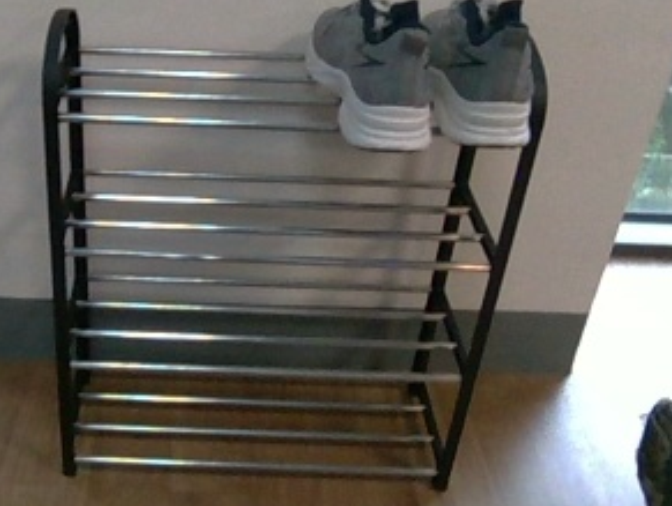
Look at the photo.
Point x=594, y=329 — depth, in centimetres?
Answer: 139.2 centimetres.
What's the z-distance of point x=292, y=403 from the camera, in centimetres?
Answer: 115.7 centimetres.
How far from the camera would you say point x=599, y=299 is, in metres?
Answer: 1.469 metres.
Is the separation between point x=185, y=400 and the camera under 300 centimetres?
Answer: Yes.
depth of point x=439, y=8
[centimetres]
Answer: 101.7 centimetres.
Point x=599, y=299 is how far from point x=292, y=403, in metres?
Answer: 0.555 metres.
